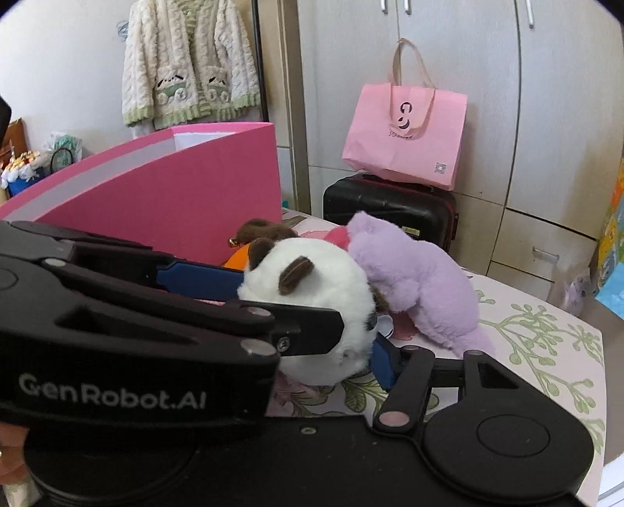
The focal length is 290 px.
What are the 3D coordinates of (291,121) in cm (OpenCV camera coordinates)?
(-6.8, -63.4, 112.6)

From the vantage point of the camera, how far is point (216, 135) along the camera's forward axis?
0.301 m

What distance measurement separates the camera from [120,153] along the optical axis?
0.299 meters

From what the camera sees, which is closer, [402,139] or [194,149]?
[194,149]

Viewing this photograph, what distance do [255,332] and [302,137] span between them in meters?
1.075

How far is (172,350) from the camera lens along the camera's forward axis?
0.046m

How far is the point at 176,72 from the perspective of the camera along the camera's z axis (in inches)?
31.45

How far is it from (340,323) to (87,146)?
1693mm

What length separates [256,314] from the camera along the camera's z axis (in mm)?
81

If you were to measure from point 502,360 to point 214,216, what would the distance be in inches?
9.57

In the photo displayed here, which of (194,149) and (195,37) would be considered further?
(195,37)

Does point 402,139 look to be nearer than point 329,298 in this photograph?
No

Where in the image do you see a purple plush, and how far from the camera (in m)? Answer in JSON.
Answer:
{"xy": [421, 281], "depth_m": 0.154}

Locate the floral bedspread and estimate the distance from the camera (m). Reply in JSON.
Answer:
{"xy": [545, 335], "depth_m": 0.164}

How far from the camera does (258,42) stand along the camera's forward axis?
63.0 cm

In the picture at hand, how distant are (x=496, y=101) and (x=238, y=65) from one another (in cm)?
93.1

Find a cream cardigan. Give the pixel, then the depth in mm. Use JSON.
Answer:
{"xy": [187, 59], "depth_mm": 803}

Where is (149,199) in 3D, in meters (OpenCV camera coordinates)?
(-0.109, -0.049, 0.176)

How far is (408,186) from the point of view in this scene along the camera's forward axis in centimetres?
73.9

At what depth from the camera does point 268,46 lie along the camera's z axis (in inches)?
37.36
